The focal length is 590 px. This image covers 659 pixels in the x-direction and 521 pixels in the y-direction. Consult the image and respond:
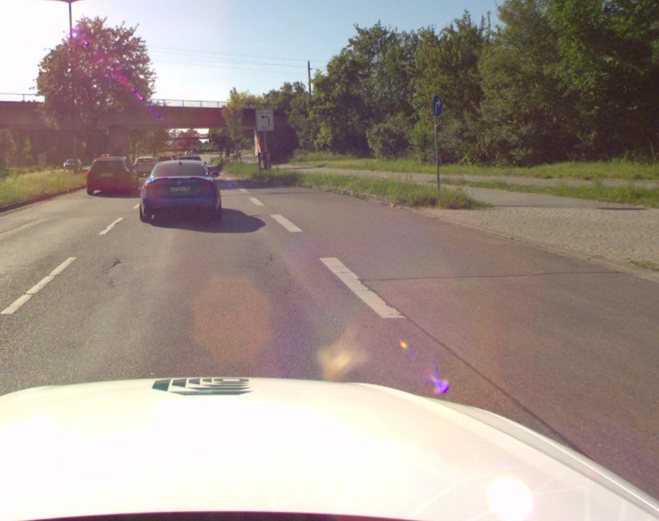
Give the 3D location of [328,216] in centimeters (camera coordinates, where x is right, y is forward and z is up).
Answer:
(-13, 1442, 104)

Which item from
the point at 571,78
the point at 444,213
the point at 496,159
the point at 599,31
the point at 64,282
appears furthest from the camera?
the point at 496,159

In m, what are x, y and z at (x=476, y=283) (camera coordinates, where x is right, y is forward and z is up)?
(1.57, 7.43, -0.21)

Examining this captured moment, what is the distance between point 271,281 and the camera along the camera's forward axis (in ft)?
24.4

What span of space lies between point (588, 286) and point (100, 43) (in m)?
38.2

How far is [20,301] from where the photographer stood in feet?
19.3

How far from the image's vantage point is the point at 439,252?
947 centimetres

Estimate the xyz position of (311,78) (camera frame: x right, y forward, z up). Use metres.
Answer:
(-1.89, 59.00, 18.04)

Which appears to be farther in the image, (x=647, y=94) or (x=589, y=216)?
(x=647, y=94)

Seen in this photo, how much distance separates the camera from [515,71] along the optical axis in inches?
964

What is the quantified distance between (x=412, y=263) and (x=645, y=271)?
2630 mm

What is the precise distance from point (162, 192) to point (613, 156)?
17.4 m

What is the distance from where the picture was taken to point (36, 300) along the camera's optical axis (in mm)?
6066

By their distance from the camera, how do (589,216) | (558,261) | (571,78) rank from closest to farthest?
(558,261) → (589,216) → (571,78)

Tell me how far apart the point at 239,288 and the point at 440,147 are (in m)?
24.0

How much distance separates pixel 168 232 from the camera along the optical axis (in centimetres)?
1130

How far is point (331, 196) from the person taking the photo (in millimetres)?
20220

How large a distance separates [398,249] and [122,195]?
15.7m

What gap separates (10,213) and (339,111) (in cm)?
4484

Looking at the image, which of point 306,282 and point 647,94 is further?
point 647,94

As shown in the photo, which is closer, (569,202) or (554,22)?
(569,202)

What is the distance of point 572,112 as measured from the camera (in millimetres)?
24187

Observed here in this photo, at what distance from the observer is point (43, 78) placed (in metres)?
36.1
